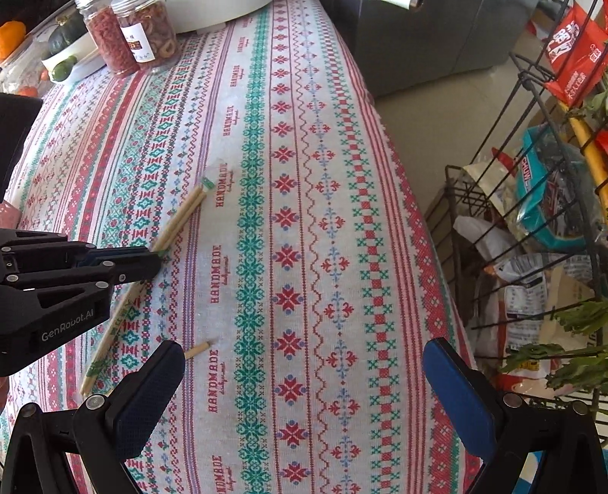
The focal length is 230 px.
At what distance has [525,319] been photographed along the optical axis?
0.16 meters

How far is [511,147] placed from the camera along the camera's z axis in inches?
26.29

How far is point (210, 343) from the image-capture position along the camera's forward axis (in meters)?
0.17

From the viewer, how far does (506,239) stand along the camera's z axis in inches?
8.76

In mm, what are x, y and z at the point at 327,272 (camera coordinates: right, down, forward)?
(14, 11, 179)

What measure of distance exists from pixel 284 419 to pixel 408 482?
98 mm

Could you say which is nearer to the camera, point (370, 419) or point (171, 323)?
point (370, 419)

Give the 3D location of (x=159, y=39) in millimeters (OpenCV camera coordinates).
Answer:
(-167, -247, 213)

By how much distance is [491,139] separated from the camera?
2.109 ft

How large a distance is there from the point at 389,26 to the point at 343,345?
0.56m

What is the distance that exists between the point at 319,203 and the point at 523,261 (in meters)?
0.18

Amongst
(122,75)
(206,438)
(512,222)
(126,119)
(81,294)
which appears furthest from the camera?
(122,75)

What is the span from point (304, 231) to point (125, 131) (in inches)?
8.82

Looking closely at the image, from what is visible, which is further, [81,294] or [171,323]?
[171,323]

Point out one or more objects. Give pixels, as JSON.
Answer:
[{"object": "black wire rack", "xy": [531, 228]}]

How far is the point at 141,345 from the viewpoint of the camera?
0.537ft

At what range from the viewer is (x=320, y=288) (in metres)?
0.18

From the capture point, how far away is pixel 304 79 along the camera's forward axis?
0.796ft
